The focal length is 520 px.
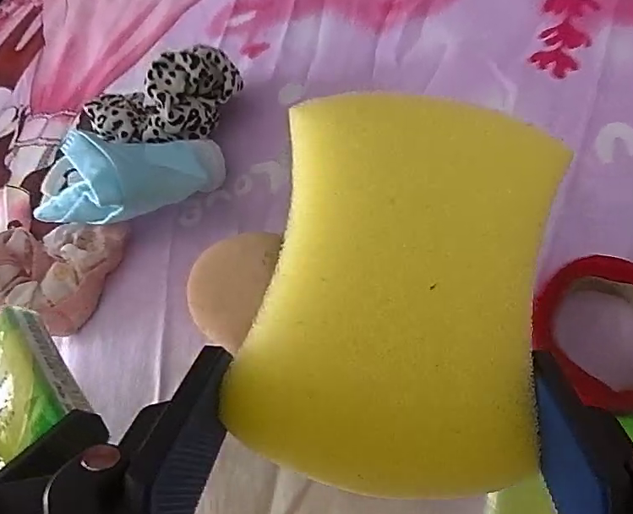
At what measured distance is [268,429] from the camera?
108 mm

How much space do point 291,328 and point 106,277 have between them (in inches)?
6.87

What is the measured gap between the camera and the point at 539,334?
162 mm

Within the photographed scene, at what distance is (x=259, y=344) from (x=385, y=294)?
0.031m

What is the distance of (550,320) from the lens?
16.3 centimetres

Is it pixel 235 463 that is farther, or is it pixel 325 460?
pixel 235 463

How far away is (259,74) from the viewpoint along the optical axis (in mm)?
275

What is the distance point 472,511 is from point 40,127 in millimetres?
361

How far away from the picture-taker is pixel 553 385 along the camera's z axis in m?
0.097

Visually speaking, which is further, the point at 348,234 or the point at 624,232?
the point at 624,232

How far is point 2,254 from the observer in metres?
0.230

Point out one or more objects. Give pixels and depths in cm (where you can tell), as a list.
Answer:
- red tape ring (608, 332)
- yellow sponge (413, 265): 11.3 cm

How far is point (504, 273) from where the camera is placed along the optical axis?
111 mm

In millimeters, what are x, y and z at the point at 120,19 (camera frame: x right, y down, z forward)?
(-159, -183, 359)

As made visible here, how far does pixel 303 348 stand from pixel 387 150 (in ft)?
0.169

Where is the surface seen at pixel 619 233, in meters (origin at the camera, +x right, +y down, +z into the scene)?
(0.117, -0.007, 0.176)

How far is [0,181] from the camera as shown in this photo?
1.073 ft

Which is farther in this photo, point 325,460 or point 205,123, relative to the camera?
point 205,123
